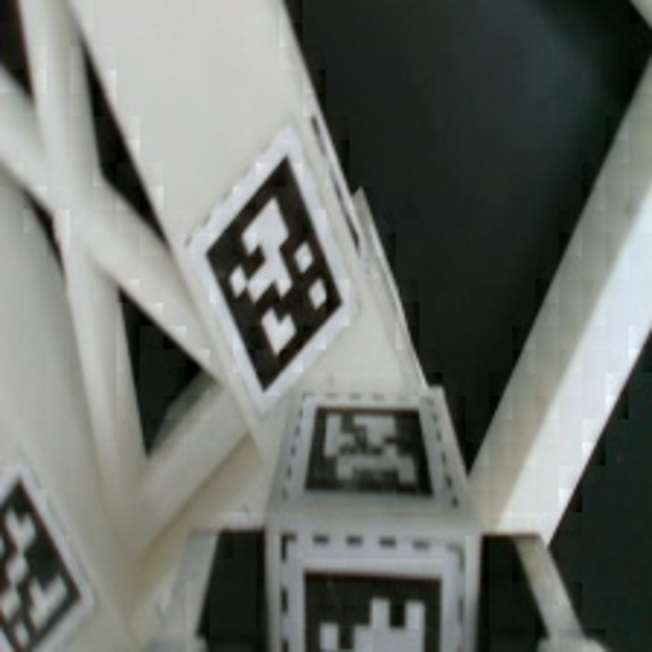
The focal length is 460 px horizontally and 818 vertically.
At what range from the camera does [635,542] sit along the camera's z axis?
0.213 meters

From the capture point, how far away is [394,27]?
0.572 feet

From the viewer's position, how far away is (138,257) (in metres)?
0.101

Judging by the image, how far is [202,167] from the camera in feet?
0.285

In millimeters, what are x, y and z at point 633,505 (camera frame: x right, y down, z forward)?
(137, 47, 209)

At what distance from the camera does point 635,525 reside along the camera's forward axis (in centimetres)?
21.1

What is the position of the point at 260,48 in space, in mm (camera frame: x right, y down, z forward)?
(-13, -28, 83)

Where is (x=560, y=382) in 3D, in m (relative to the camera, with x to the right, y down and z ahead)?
(0.084, 0.013, 0.170)

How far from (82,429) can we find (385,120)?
0.122 meters

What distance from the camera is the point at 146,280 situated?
0.100 meters

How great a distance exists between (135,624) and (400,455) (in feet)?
0.222

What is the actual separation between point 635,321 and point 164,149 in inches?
6.33

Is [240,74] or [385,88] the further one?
[385,88]

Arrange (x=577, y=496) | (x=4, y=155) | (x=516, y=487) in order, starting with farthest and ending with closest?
(x=577, y=496), (x=516, y=487), (x=4, y=155)

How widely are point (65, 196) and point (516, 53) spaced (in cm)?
15.5

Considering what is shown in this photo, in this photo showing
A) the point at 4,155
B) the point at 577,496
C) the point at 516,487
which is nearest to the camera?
the point at 4,155

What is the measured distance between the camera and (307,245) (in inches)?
3.50

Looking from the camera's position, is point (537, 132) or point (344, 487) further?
point (537, 132)

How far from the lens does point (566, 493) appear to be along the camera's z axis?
174mm

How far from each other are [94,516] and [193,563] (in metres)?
0.049

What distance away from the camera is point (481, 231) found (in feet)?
0.615

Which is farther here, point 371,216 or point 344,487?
point 371,216

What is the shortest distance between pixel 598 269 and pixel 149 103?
0.511ft
